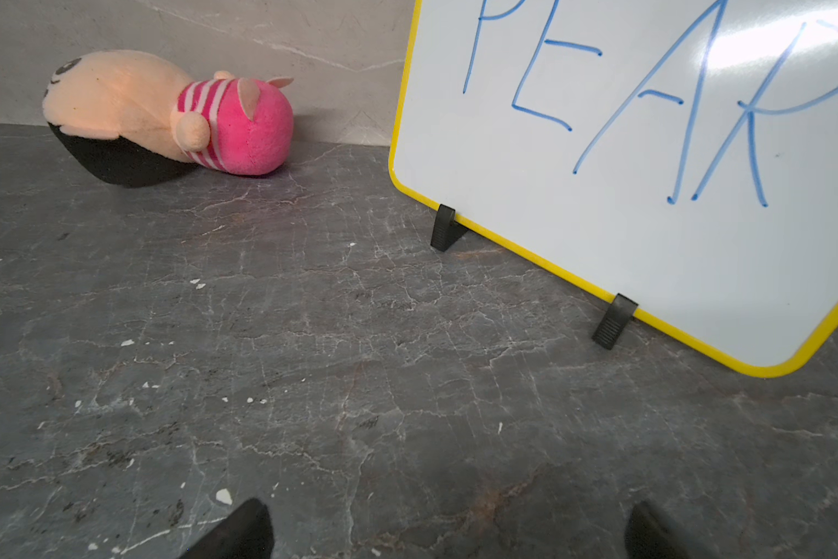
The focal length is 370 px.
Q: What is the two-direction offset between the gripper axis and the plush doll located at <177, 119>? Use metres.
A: left: 0.229 m, up: 0.080 m
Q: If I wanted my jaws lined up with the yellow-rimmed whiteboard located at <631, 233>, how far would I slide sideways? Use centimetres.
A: right: 10.0 cm
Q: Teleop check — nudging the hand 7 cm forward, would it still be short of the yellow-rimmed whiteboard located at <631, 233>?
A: yes
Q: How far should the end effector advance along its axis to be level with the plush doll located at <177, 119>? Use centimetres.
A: ~26.5 cm
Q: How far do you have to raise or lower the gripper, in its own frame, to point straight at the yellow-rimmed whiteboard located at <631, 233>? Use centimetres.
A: up: 2.8 cm
